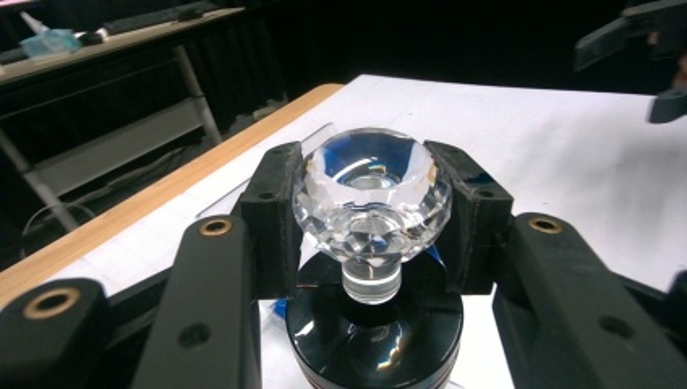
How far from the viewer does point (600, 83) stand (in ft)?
2.458

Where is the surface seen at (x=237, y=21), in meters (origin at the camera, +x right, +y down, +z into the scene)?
(-0.369, -0.598, 1.208)

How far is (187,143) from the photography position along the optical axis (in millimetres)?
1823

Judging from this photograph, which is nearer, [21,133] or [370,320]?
[370,320]

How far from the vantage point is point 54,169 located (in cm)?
135.6

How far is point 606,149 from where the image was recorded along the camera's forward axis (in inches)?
14.36

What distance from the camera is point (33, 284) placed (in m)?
0.332

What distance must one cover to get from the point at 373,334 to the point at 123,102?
1769mm

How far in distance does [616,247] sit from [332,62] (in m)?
1.331

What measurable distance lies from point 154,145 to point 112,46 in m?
0.665

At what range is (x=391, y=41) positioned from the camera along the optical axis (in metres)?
1.163

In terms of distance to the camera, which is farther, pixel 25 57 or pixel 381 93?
pixel 25 57

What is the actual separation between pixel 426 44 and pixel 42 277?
1059mm

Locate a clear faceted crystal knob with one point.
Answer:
(371, 190)

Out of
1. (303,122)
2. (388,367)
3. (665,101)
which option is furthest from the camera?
(303,122)

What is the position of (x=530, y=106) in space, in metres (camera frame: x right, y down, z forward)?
(0.249, -0.119, 0.467)

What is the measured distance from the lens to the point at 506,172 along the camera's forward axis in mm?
358

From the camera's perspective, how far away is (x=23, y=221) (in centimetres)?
131.9
